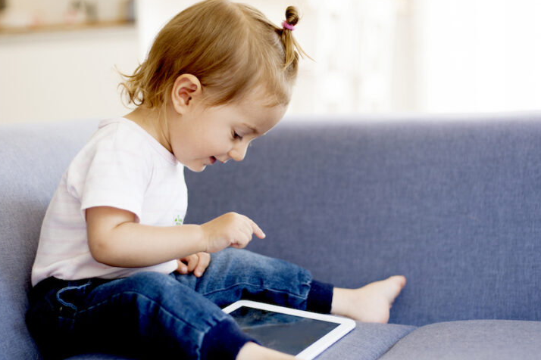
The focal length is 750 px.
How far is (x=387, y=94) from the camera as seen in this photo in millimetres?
4635

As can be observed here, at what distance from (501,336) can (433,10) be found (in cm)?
341

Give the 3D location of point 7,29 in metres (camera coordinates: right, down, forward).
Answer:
(-1.58, -0.91, 4.46)

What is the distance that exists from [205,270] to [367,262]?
0.35 m

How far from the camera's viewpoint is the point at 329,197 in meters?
1.59

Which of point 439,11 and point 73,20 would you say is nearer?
point 439,11

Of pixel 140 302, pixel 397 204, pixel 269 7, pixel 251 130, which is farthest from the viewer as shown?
pixel 269 7

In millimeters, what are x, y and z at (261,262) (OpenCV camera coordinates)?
(-19, 162, 1465)

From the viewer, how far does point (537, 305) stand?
56.4 inches

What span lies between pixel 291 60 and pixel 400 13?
3586 millimetres

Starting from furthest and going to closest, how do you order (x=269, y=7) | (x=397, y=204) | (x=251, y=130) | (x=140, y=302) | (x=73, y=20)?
1. (x=73, y=20)
2. (x=269, y=7)
3. (x=397, y=204)
4. (x=251, y=130)
5. (x=140, y=302)

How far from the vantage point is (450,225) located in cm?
151

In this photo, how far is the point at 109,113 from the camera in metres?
4.06

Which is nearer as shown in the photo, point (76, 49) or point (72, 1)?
point (76, 49)

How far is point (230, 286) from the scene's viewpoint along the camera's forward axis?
1426 mm

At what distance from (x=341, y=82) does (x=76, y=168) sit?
2.70 metres

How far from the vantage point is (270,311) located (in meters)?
1.36

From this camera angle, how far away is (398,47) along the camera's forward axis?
189 inches

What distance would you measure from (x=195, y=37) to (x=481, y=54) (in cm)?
325

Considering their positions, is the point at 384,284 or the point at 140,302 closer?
the point at 140,302

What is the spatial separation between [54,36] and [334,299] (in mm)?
3088

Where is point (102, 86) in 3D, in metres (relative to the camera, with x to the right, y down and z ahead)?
(-0.90, -0.50, 3.98)

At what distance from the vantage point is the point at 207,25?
1.26 metres
